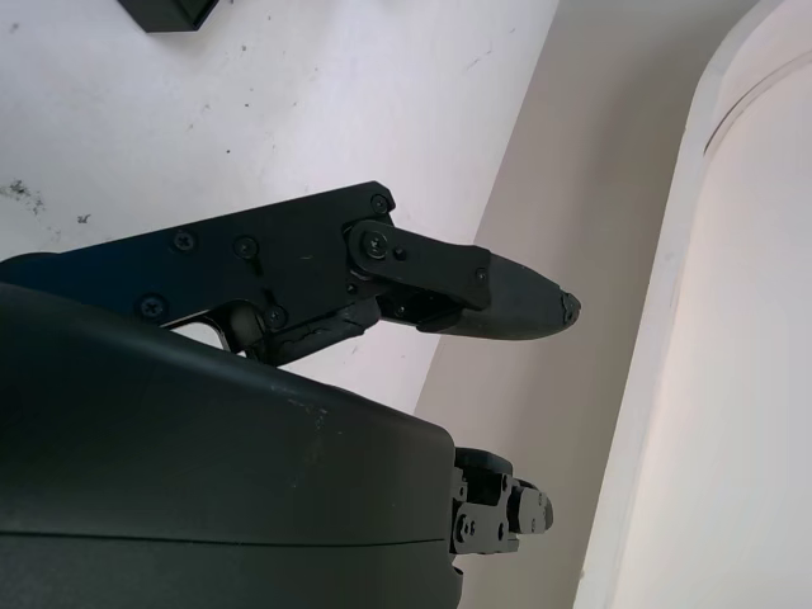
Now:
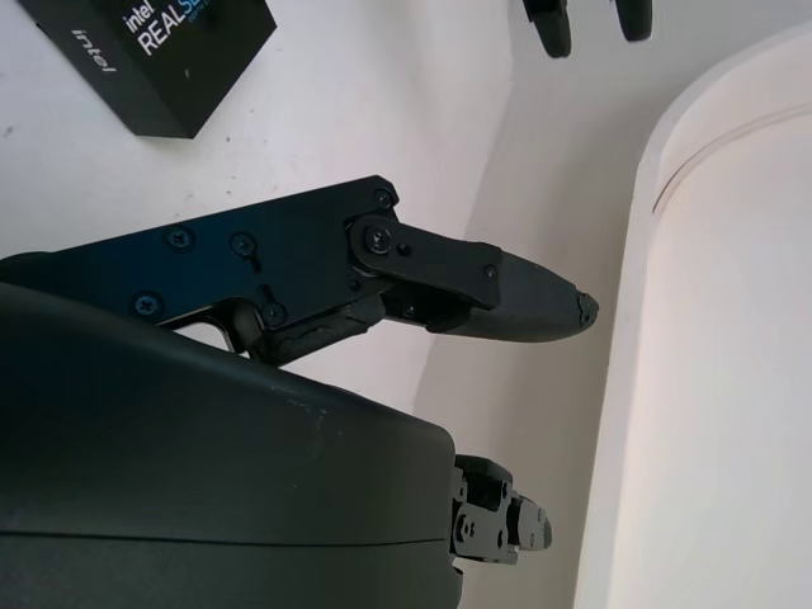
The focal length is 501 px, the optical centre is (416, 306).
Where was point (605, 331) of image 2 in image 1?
[646, 273]
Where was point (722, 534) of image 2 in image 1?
[752, 480]
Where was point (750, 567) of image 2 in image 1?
[778, 513]
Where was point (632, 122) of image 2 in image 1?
[692, 45]
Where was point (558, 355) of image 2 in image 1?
[595, 296]
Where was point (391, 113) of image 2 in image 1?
[422, 28]
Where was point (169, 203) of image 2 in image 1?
[184, 112]
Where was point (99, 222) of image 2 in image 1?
[112, 128]
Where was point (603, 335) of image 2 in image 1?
[643, 277]
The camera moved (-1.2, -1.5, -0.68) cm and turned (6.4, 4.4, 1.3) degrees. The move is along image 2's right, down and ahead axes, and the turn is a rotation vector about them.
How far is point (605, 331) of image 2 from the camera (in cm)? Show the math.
Match in image 1: (646, 273)
Lens distortion: small
Without the rotation = (646, 273) rotated by (-6.4, -4.4, -1.3) degrees = (600, 325)
Parallax in y = 325 - 331 = -6 px, too small to triangulate
Estimated depth ≈ 98.4 cm
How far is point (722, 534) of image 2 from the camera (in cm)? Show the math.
Match in image 1: (752, 480)
Lens distortion: small
Without the rotation = (752, 480) rotated by (-6.4, -4.4, -1.3) degrees = (716, 528)
Parallax in x = 716 - 722 = -6 px, too small to triangulate
Estimated depth ≈ 74.2 cm
